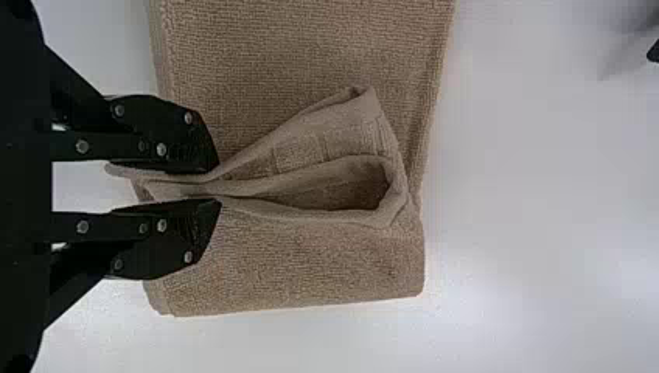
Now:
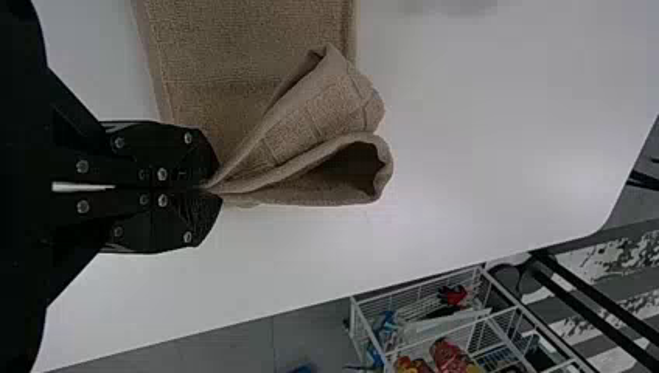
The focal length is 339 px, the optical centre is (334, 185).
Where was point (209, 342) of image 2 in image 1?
out of view
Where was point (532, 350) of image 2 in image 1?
out of view
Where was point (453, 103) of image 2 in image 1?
[542, 230]
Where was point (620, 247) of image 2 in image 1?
out of view
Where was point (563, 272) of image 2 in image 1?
out of view
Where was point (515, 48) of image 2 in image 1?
[634, 170]
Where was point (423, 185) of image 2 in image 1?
[491, 327]
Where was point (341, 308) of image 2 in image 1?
out of view
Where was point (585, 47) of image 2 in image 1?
out of view
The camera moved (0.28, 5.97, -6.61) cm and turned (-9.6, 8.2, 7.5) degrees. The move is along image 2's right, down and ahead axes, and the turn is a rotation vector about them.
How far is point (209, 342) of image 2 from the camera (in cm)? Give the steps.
Match in image 1: out of view, so can't triangulate
Depth by eye ≈ 147.9 cm
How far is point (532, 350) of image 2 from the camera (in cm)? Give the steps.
Match in image 1: out of view, so can't triangulate
Depth by eye ≈ 217.6 cm
